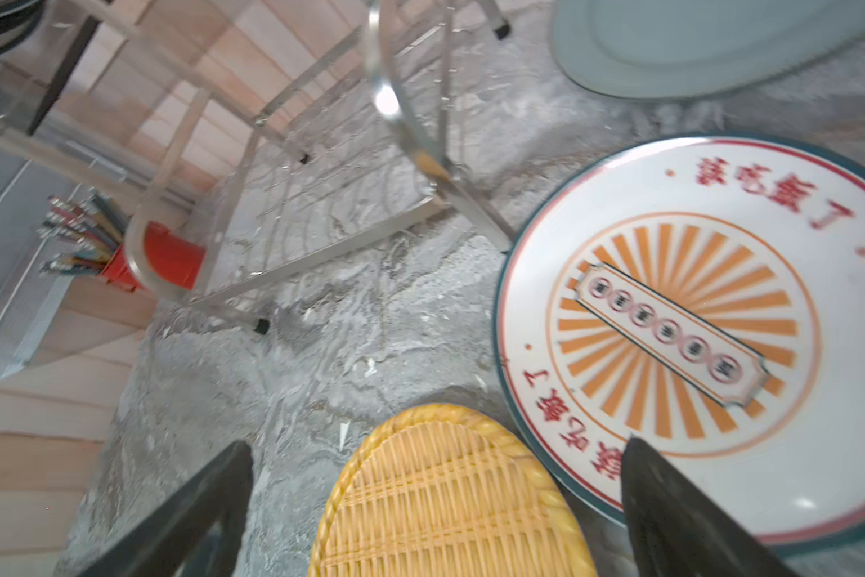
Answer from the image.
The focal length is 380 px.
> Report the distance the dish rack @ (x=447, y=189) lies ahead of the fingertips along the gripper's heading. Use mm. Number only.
137
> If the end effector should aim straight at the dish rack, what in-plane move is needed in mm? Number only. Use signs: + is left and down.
-9, -20
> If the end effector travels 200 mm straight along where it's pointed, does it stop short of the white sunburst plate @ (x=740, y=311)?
No.
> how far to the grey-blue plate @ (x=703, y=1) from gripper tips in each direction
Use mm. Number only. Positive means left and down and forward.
-178, -109, 222
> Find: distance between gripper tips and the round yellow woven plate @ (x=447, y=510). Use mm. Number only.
144
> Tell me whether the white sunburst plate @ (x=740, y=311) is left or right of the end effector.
right
